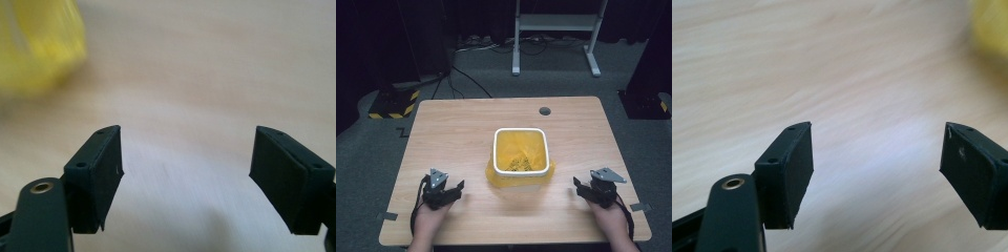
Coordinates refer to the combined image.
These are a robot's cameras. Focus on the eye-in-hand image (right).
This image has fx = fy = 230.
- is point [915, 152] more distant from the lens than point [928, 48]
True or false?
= false
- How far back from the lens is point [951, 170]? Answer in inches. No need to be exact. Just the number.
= 4
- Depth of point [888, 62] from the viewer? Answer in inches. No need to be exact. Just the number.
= 8
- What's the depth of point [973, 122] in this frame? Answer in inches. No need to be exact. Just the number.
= 6
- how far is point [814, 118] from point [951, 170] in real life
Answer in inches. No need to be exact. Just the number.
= 4
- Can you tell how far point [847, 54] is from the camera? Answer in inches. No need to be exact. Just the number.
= 8
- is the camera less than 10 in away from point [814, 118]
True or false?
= true
